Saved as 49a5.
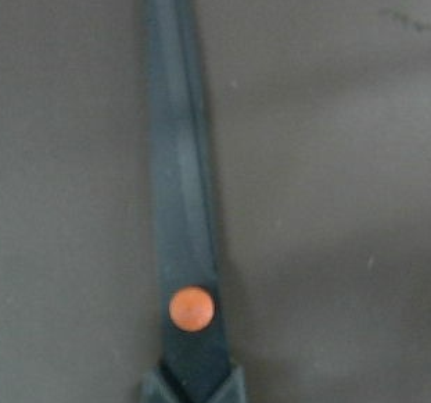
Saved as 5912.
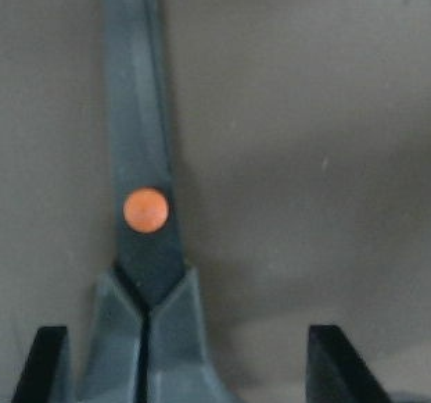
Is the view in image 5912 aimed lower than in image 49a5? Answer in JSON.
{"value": "yes"}

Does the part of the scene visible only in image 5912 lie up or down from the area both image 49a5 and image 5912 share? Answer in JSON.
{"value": "down"}

